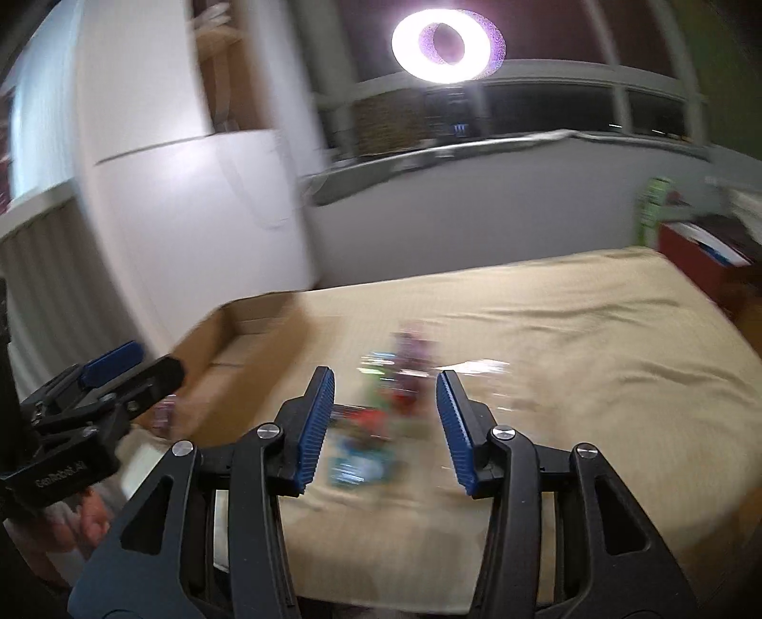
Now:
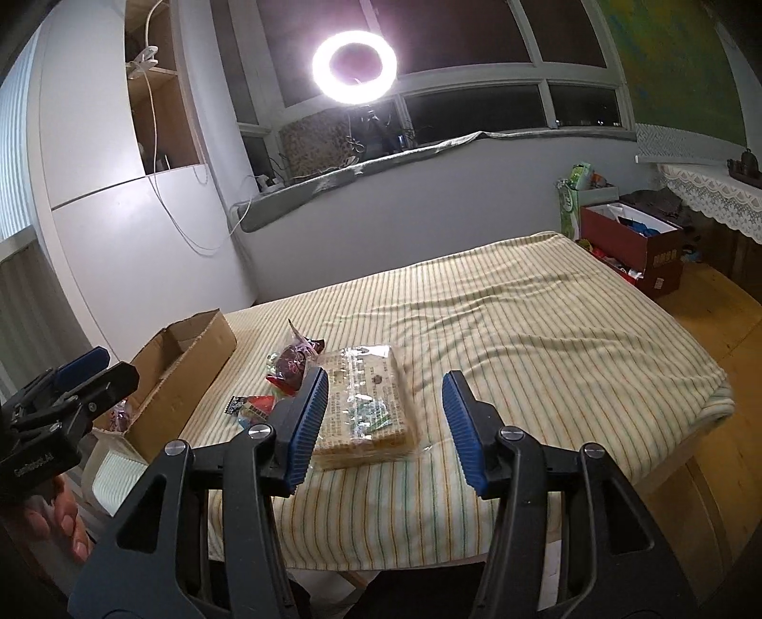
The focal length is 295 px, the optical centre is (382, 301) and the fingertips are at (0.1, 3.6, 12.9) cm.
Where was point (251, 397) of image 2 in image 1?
[347, 408]
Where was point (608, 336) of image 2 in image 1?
[720, 373]
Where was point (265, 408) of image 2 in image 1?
[368, 424]
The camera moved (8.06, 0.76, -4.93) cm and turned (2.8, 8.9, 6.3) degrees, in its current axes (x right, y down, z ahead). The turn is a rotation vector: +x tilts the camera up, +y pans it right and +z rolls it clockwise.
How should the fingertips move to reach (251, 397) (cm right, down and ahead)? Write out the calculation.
Same point in image 1: (347, 408)
Lens distortion: too large to triangulate
Estimated depth ≈ 28.0 cm
Right of the camera ≈ -13.9 cm
Down from the camera ≈ 10.2 cm
Offset = (right, down, depth) − fingertips = (-13.9, 10.2, 28.0) − (0.1, 3.6, 12.9) = (-14.0, 6.6, 15.1) cm
If I closed now, would that point be between the fingertips? no
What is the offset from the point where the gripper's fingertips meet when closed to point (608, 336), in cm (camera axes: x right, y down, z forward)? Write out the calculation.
Same point in image 1: (720, 373)
Lens distortion: too large to triangulate
Estimated depth ≈ 21.2 cm
Right of the camera ≈ 21.1 cm
Down from the camera ≈ 3.2 cm
Offset = (right, down, depth) − fingertips = (21.1, 3.2, 21.2) − (0.1, 3.6, 12.9) = (21.0, -0.4, 8.3) cm
If I closed now, would that point be between the fingertips? no
